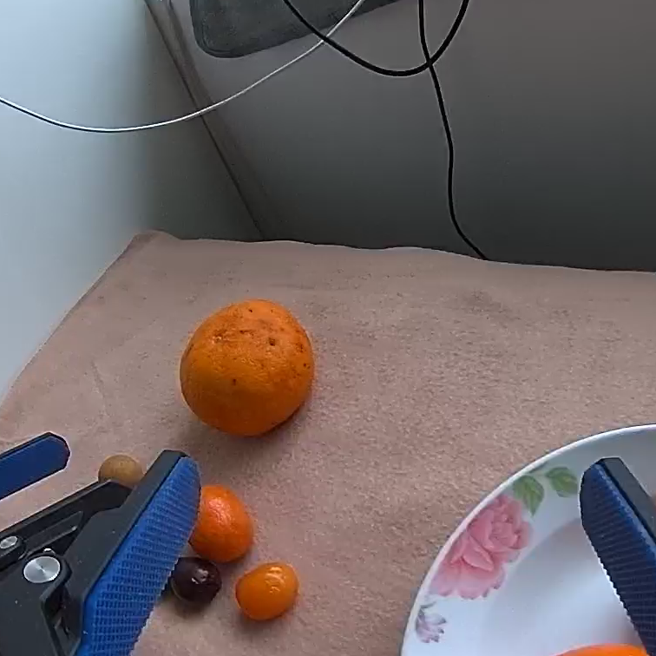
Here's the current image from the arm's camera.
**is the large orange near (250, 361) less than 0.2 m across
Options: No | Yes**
Yes

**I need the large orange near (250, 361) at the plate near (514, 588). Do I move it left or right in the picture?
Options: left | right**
right

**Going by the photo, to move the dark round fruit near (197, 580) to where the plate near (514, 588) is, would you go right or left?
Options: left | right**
right

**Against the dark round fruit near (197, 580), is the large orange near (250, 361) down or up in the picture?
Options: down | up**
up

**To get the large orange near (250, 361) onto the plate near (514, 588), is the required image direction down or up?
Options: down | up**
down

